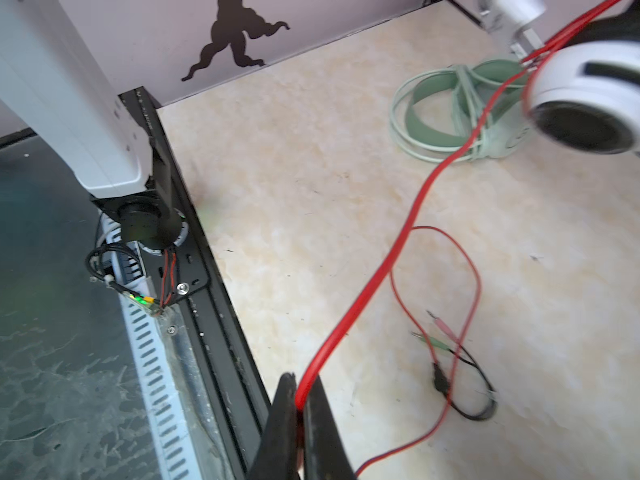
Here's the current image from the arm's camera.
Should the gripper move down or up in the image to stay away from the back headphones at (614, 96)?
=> down
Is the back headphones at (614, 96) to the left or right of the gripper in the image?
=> right
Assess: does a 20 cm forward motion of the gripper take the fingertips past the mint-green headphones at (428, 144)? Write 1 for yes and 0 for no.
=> 0
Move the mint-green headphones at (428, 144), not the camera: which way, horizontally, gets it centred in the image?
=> left
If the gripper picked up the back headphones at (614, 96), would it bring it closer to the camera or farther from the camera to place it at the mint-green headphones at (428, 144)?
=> farther
